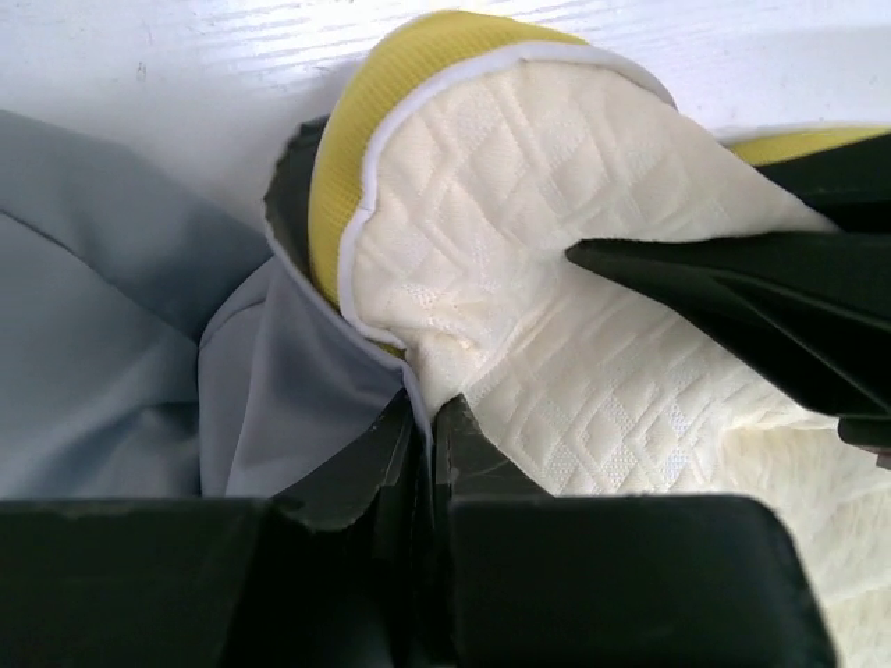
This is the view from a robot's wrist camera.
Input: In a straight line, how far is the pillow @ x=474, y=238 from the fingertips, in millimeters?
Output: 51
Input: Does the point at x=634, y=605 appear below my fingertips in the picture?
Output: yes
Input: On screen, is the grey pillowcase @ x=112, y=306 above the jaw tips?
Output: yes
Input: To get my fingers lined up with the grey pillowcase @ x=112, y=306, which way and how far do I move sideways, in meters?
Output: left: 0.102
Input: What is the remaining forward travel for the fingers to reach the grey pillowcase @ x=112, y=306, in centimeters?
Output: 3.6
